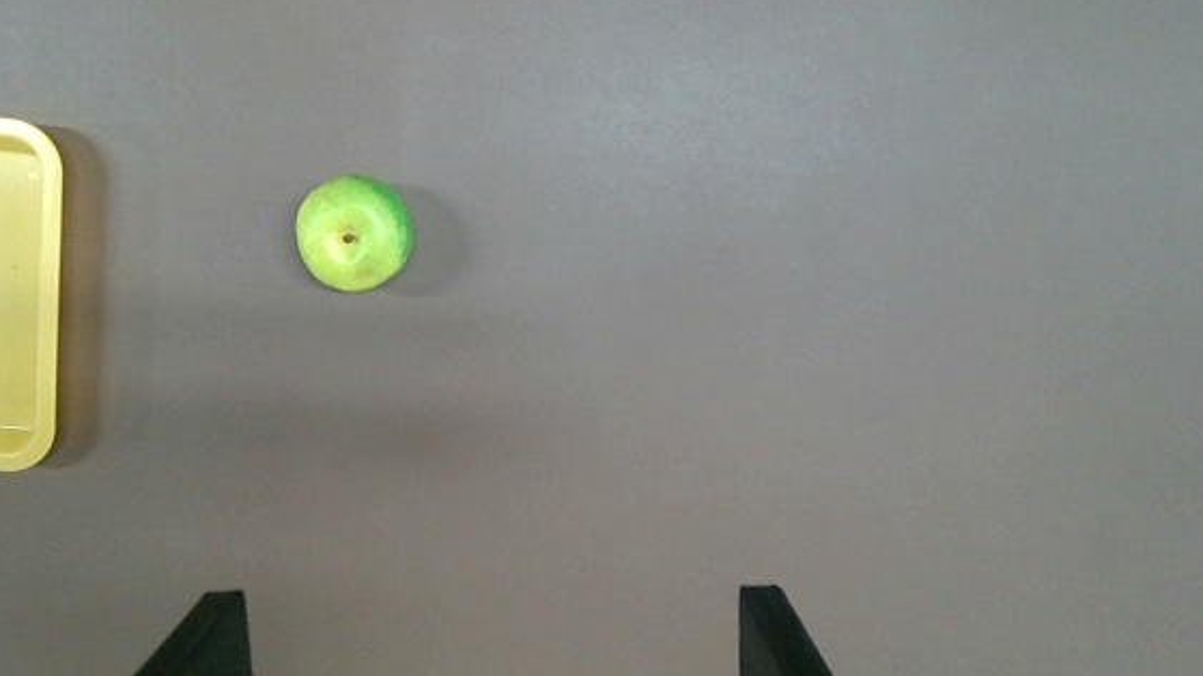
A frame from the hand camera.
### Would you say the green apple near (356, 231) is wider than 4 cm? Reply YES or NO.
YES

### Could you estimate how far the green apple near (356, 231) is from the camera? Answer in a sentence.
The camera is 56.9 cm from the green apple near (356, 231).

